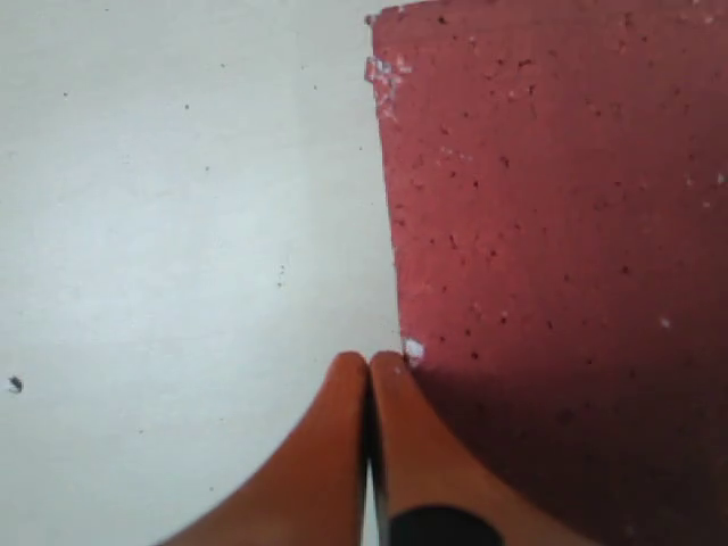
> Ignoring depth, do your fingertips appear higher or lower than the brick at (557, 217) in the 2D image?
Lower.
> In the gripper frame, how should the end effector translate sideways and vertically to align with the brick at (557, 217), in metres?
Right 0.037 metres, then up 0.038 metres.
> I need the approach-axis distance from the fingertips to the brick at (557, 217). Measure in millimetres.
6 millimetres.
